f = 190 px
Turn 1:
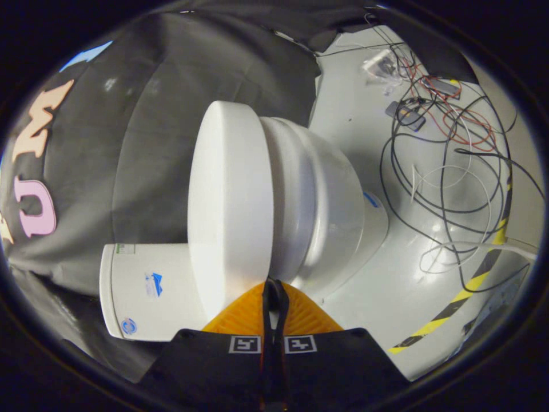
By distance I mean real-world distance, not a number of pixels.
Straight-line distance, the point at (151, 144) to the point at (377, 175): 683 millimetres.
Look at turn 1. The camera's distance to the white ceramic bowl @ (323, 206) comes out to 147 millimetres.
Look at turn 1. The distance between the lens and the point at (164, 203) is 567 millimetres.
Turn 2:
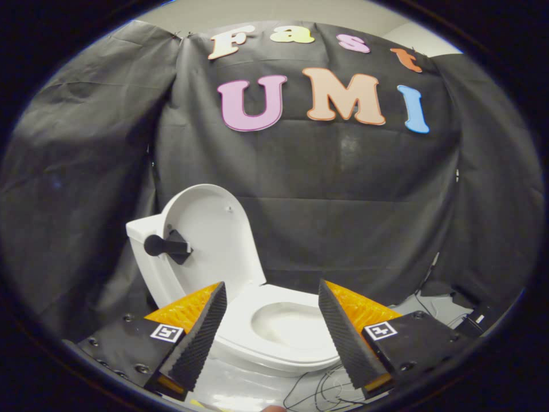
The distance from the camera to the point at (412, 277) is 762 millimetres.
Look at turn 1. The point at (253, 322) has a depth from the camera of 82 millimetres.
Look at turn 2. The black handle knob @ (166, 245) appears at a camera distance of 326 millimetres.
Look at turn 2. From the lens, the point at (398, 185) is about 688 millimetres away.
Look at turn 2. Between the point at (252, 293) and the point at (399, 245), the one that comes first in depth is the point at (252, 293).
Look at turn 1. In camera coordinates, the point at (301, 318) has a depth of 87 millimetres.
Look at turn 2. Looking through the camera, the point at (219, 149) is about 728 millimetres away.
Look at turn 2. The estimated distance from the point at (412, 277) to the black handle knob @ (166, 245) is 1142 millimetres.
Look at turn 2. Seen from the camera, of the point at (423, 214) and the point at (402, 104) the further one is the point at (423, 214).
